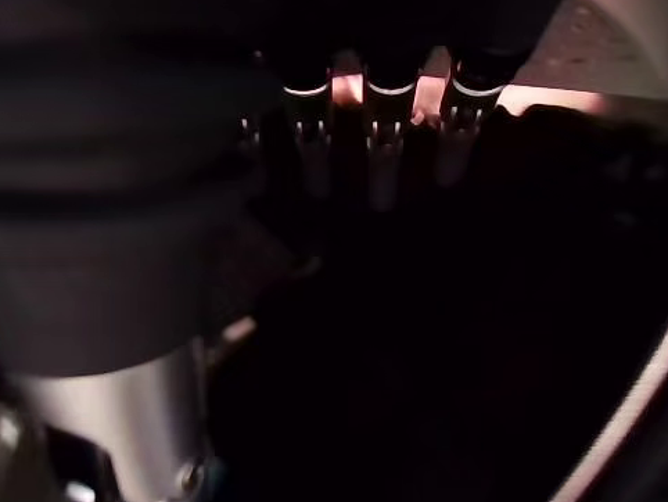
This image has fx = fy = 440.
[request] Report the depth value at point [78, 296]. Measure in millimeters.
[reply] 59 millimeters.
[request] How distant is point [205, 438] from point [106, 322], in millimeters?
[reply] 40 millimeters.
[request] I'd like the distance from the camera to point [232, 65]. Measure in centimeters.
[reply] 5.6 centimeters.
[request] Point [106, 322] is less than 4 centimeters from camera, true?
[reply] No.
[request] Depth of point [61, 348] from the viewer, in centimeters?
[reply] 6.3 centimeters.
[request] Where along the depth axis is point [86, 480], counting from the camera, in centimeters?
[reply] 7.6 centimeters.
